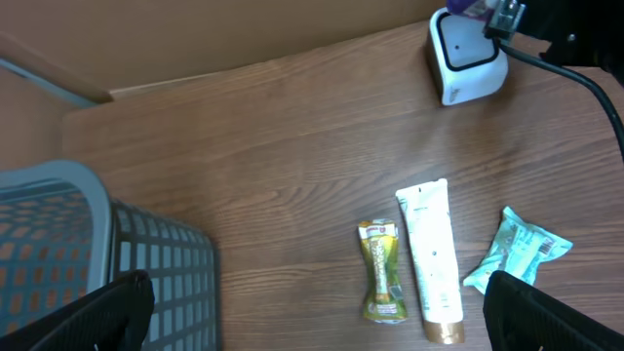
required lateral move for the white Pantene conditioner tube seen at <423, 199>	Right
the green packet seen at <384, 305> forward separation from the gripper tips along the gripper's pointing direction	215 mm
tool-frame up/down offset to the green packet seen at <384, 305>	Down by 250 mm
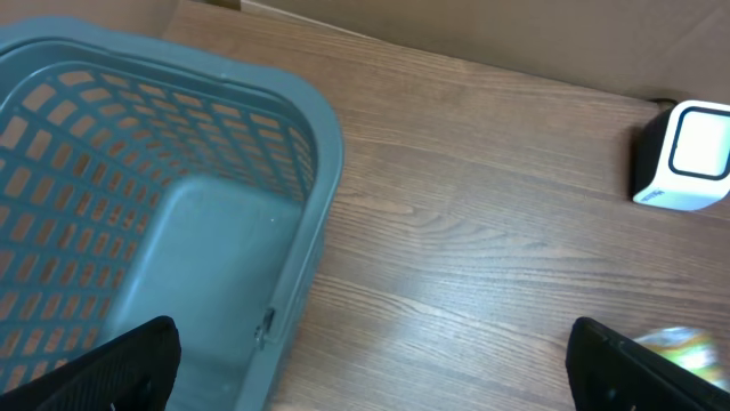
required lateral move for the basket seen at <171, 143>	Left
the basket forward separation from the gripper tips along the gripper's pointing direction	341 mm
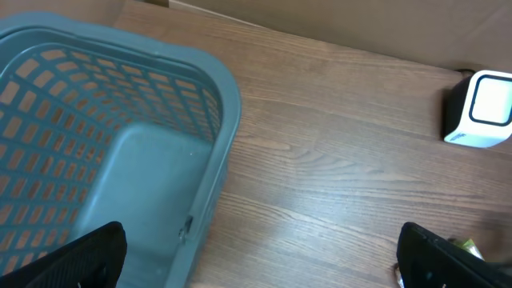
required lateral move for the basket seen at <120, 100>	Left
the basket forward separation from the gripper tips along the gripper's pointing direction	341 mm
